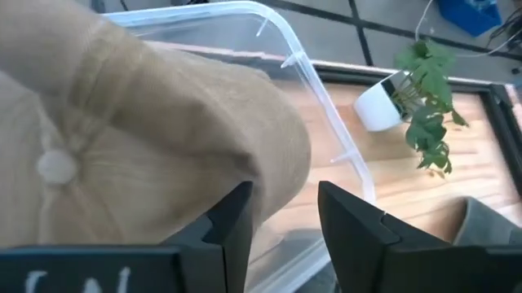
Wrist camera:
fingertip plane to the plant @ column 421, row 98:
0.239 meters
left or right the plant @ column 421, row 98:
right
